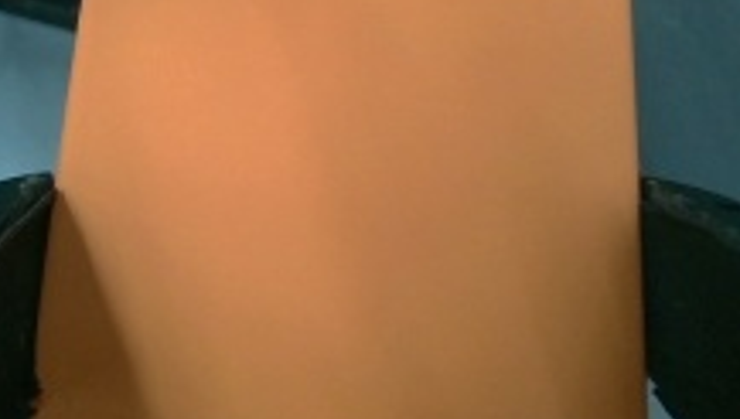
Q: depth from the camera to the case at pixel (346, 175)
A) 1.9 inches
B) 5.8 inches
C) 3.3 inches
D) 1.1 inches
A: C) 3.3 inches
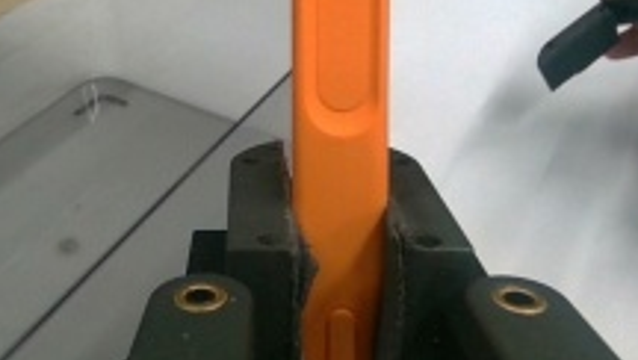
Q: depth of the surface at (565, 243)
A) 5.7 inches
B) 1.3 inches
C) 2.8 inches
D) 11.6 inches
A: D) 11.6 inches
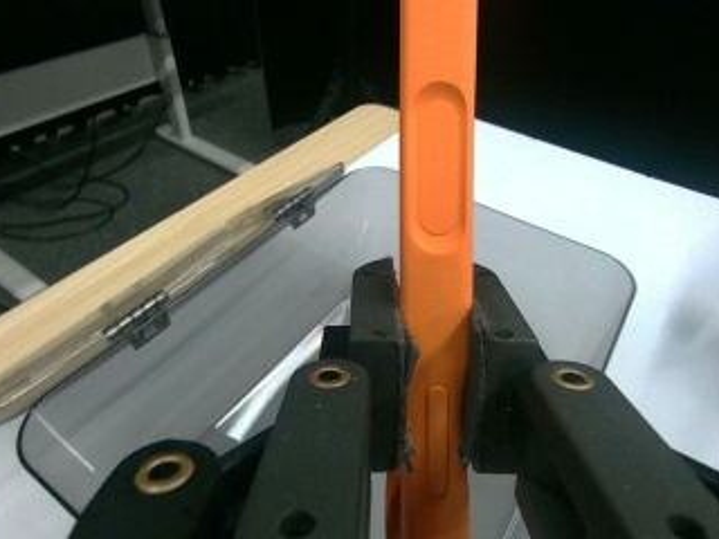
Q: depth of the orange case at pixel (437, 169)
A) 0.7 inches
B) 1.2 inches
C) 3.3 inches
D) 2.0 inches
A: C) 3.3 inches
